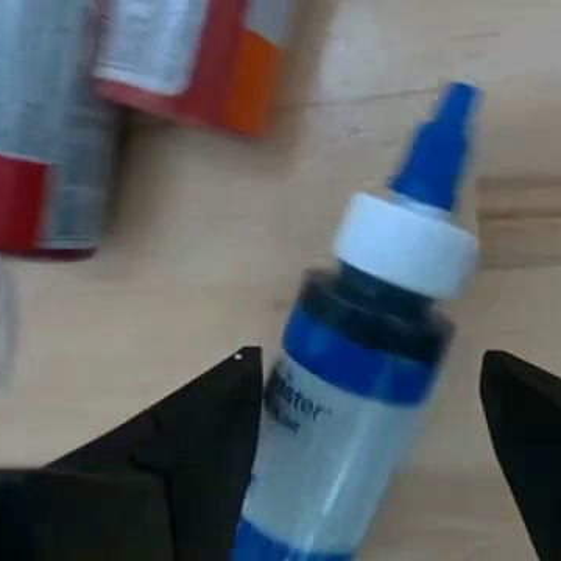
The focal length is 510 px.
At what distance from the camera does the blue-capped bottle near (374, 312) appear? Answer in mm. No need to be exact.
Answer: 100
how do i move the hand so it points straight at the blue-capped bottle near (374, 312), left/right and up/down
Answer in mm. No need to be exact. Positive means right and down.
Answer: (-1, -15)
